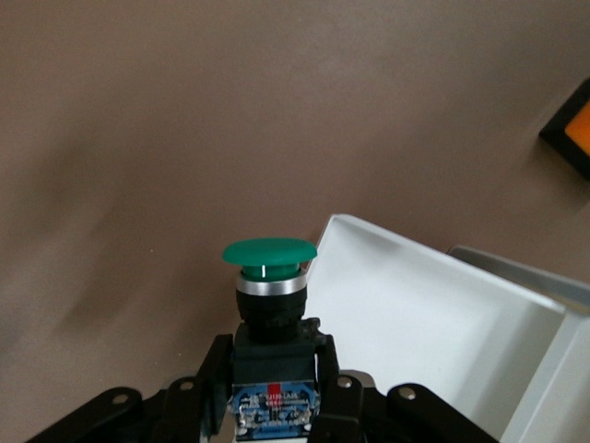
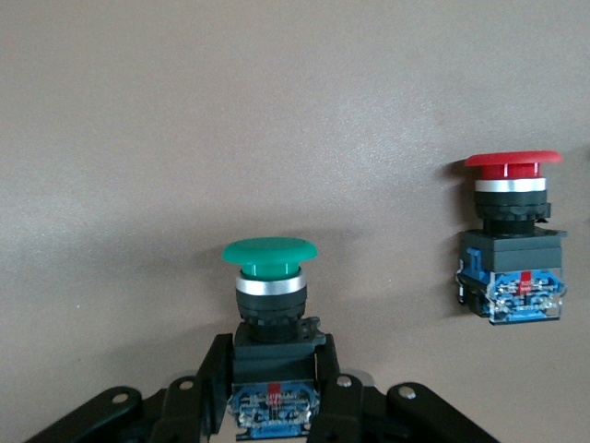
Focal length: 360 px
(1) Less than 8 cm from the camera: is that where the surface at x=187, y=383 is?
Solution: Nope.
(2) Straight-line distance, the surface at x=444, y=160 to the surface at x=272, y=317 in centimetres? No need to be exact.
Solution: 12
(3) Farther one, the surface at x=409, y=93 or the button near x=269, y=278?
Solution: surface at x=409, y=93
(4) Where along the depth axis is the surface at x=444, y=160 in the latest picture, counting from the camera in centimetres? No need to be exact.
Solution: 18
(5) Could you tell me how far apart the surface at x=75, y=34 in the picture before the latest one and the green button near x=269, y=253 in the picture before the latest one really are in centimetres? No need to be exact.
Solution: 31
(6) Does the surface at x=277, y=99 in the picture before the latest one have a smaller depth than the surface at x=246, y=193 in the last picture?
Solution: Nope.
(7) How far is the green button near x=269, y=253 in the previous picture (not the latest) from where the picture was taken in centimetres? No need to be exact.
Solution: 14
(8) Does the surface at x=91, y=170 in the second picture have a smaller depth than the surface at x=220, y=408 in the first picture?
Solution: Nope.
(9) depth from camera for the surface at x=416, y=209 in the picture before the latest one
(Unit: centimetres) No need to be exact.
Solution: 35
